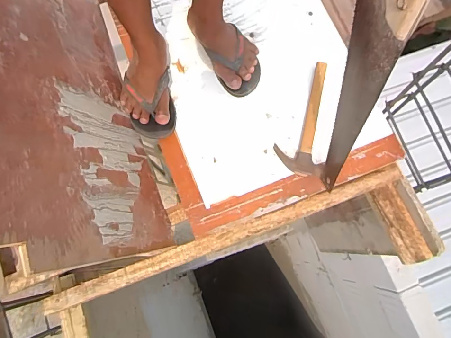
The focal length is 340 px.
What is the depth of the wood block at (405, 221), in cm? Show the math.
Edges: (386, 184), (425, 260)
Physical size ≈ 19.1 cm
Apparent size = sqrt((425 - 386)^2 + (260 - 184)^2) = 85 px
Distance = focal length * physical size / apparent size = 340 * 19.1 / 85 = 76.4 cm
